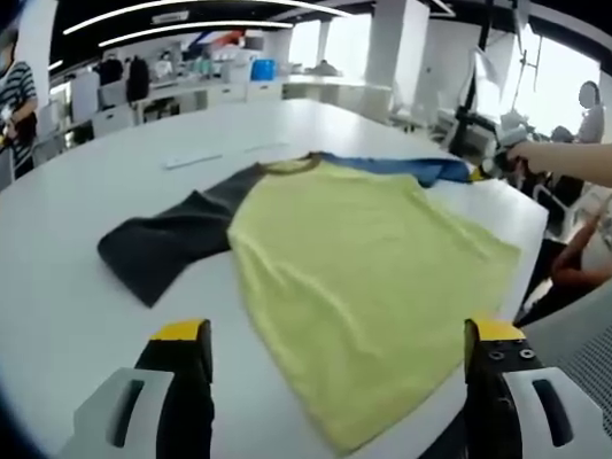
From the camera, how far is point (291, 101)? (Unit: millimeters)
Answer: 1073 millimeters.
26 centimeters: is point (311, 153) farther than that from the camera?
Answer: Yes.
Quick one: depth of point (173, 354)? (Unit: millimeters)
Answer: 76 millimeters.
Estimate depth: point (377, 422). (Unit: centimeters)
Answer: 12.9 centimeters.
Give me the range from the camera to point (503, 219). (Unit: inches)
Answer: 13.7 inches.
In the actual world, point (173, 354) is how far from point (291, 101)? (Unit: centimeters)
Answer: 119.9 centimeters.
